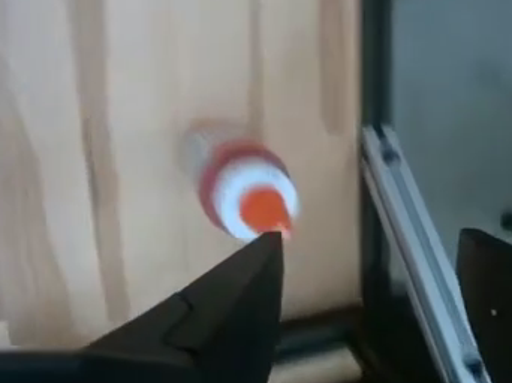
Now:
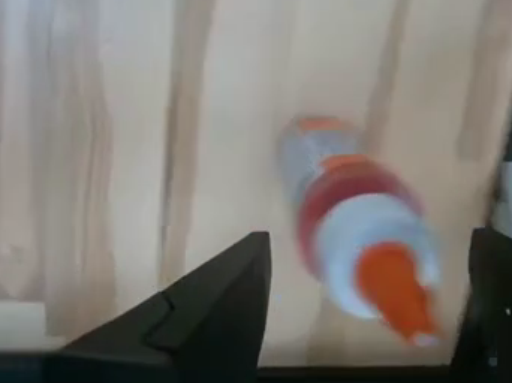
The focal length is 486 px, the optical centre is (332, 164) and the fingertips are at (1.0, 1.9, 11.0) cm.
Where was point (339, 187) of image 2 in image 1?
[227, 165]
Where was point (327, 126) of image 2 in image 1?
[217, 126]
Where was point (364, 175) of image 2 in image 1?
[246, 153]
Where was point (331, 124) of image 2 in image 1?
[220, 124]
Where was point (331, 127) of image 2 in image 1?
[221, 126]
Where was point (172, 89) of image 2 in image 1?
[83, 117]
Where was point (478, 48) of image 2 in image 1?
[321, 43]
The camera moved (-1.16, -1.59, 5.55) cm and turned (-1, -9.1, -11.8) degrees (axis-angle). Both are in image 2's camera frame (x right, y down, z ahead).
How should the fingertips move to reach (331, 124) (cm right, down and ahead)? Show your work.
Match in image 1: (220, 124)
Lens distortion: small
Corrected for the turn = (220, 124) rotated by (1, 9.1, 11.8) degrees = (309, 103)
Parallax in x = 309 - 331 = -22 px
Pixels from centre = 309 - 332 = -23 px
Depth = (focal length * move right - pixels from centre * move ahead) / parallax = (486 * (-1.16) - (-23) * 5.55) / (-22) = (-563.76 - (-127.65)) / (-22) = -436.11 / (-22) = 19.8 cm
Right of the camera = (x - centre x) * depth / focal length = (331 - 332) * 19.8 / 486 = 0.0 cm
Down from the camera = (y - centre y) * depth / focal length = (124 - 164) * 19.8 / 486 = -1.6 cm
From the fingertips = (right, down, depth) - fingertips = (0.0, -1.6, 19.8) - (1.0, 1.9, 11.0) = (-1.0, -3.5, 8.8) cm
Between the fingers? no
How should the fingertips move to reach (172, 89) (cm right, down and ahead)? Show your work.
Match in image 1: (83, 117)
Lens distortion: small, but the point shifts too little to triangulate reliably
Estimated depth ~ 18.2 cm
Right of the camera = (x - centre x) * depth / focal length = (172 - 332) * 18.2 / 486 = -6.0 cm
Down from the camera = (y - centre y) * depth / focal length = (89 - 164) * 18.2 / 486 = -2.8 cm
From the fingertips = (right, down, depth) - fingertips = (-6.0, -2.8, 18.2) - (1.0, 1.9, 11.0) = (-7.0, -4.7, 7.2) cm
Between the fingers? no
